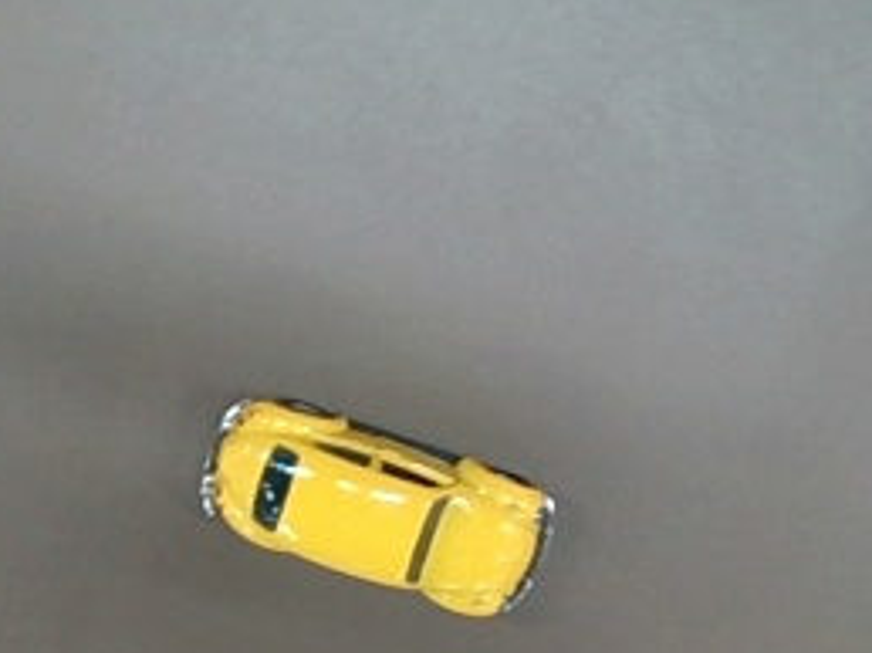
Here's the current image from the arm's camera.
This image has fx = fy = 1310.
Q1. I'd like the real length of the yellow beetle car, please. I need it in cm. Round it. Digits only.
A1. 11

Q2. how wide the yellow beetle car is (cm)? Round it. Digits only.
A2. 4

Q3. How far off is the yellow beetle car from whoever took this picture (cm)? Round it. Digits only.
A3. 40

